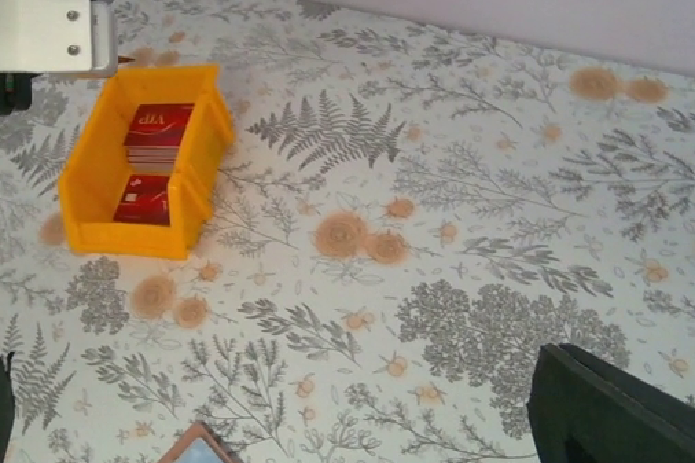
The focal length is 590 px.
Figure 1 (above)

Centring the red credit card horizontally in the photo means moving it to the right.
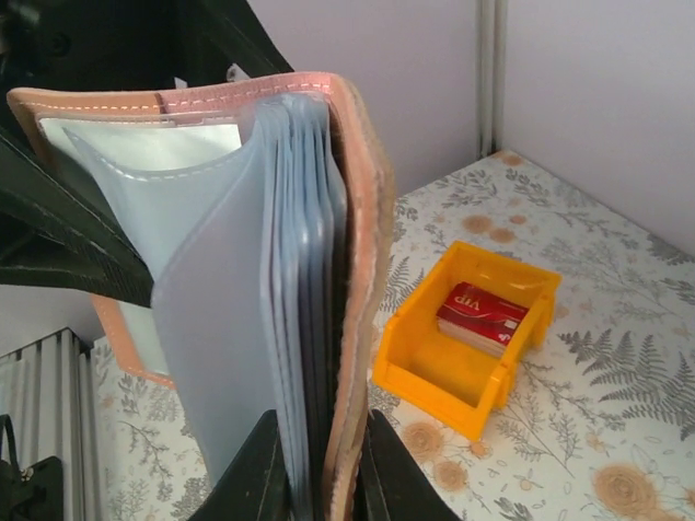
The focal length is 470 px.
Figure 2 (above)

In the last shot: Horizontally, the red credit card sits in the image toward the right.
